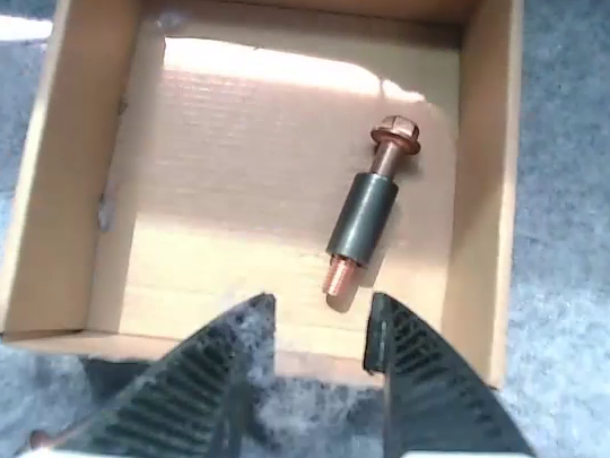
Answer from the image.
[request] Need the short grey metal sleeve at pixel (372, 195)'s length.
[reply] 0.03 m
